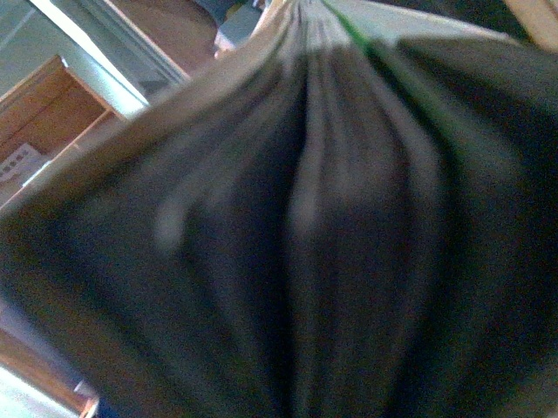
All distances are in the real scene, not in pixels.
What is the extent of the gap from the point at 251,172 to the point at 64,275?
46 millimetres

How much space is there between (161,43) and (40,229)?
730 millimetres

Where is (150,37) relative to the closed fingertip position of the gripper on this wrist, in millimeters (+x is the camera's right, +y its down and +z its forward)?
(-263, -370, 581)

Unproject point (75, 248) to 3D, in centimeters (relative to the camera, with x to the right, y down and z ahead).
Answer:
(-4.4, 0.8, 7.4)

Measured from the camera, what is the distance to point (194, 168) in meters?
0.079

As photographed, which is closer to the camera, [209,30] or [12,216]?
[12,216]

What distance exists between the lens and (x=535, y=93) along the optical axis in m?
0.081

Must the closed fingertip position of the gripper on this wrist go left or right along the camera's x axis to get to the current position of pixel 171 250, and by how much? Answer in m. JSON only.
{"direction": "left", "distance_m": 0.030}

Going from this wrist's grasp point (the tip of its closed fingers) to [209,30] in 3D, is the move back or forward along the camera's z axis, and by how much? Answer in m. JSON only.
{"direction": "forward", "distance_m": 0.618}

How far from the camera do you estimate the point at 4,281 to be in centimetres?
7.1

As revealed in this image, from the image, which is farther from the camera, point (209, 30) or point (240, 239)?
point (209, 30)

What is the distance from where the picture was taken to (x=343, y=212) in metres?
0.072

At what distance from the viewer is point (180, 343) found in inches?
2.76

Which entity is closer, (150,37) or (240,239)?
(240,239)

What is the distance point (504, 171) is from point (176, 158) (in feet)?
0.241

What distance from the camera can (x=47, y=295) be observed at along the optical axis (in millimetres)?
73

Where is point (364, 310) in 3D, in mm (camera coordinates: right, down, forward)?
(17, 20, 70)

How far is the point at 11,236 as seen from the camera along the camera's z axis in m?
0.073

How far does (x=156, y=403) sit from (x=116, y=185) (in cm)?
4.7

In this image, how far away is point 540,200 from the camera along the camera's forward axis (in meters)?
0.075

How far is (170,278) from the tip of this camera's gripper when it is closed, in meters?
0.043

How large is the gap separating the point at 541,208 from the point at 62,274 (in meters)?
0.105

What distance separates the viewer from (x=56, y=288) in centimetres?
7.3

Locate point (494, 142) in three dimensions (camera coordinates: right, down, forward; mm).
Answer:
(49, -16, 78)
